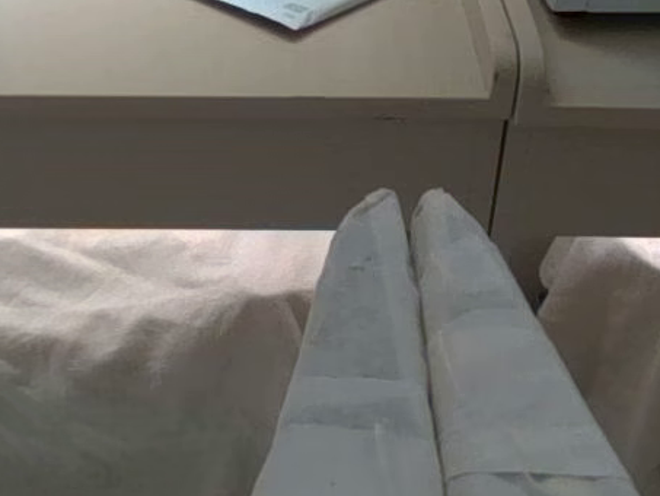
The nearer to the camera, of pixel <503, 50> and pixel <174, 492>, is pixel <503, 50>.
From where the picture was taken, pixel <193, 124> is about fifty-seven centimetres away.
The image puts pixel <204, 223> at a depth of sixty-two centimetres.
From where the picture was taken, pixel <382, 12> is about sixty-five centimetres away.
